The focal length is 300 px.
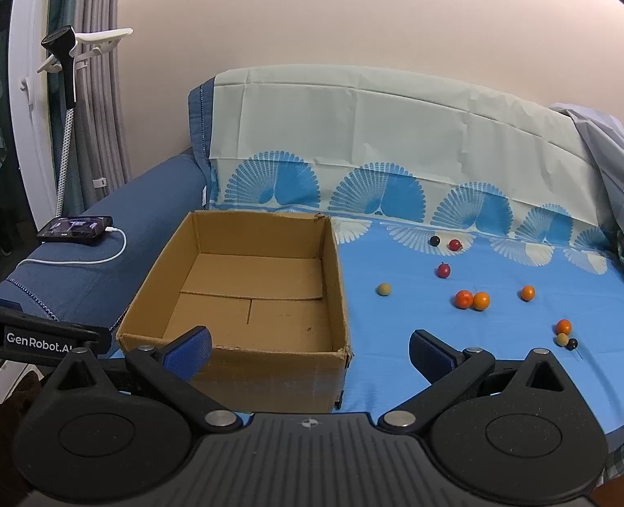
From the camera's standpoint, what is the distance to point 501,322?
522mm

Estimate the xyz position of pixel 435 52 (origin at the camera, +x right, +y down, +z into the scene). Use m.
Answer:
(0.384, -0.626, 0.737)

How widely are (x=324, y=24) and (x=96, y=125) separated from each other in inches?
33.14

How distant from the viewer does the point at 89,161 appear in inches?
30.22

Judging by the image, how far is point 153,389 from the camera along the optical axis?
0.217ft

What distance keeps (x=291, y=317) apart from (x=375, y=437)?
0.457 meters

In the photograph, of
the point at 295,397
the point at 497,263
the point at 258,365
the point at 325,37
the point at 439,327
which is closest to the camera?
the point at 258,365

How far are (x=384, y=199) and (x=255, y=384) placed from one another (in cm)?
63.1

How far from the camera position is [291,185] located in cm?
82.7

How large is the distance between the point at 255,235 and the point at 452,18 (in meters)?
0.897

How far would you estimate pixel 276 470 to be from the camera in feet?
0.138

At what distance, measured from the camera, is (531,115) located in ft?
2.203

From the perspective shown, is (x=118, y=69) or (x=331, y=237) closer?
(x=331, y=237)

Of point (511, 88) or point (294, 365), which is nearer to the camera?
point (294, 365)

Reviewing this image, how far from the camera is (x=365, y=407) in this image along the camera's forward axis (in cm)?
38.2

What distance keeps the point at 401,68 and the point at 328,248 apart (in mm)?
658

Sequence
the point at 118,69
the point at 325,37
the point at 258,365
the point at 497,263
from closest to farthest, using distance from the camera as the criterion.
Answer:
the point at 258,365 < the point at 497,263 < the point at 325,37 < the point at 118,69

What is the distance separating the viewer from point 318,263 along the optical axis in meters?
0.627

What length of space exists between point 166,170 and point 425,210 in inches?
28.66

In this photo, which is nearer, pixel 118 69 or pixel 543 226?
pixel 543 226

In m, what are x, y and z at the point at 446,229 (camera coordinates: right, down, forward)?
(0.390, -0.070, 0.821)

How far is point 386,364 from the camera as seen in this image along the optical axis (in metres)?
0.451

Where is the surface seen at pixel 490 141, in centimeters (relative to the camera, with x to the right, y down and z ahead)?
(51.1, -32.4, 72.1)
